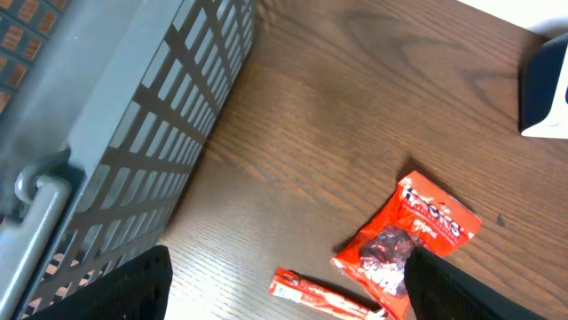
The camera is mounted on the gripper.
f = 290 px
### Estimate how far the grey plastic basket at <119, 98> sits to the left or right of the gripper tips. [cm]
left 6.9 cm

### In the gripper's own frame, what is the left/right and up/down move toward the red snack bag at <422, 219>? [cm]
right 16.5 cm / down 14.4 cm

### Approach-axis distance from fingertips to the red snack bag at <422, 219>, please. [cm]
approx. 21.0 cm

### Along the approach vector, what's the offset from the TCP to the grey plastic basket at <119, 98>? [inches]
approx. 1.9 in

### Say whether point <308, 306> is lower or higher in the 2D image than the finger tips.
lower

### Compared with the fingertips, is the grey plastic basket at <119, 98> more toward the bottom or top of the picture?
top

